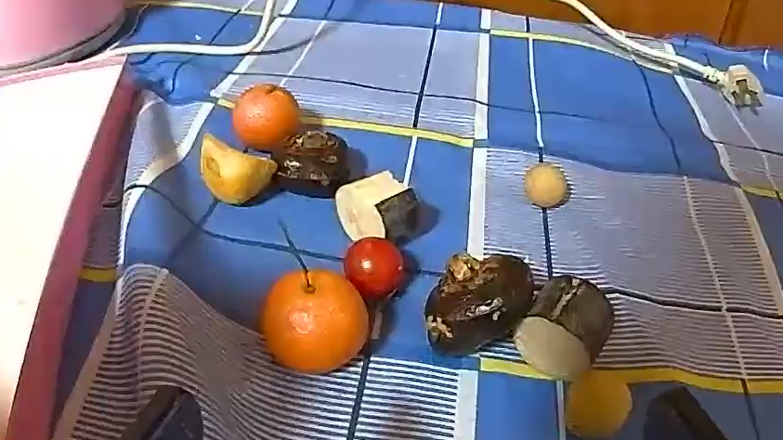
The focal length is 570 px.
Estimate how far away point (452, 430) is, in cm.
20.5
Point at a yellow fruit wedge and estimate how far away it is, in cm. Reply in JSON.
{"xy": [235, 177], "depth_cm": 26.9}
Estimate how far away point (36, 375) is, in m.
0.172
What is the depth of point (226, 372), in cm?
20.3
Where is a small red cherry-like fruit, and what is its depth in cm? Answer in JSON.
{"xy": [374, 262], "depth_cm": 24.2}
